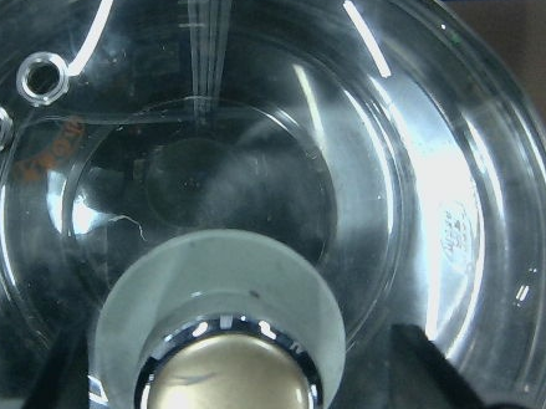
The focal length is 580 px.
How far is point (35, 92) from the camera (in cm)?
19.6
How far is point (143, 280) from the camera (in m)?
0.154
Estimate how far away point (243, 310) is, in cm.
13.8
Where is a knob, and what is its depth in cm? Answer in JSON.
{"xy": [226, 389], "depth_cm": 13.1}
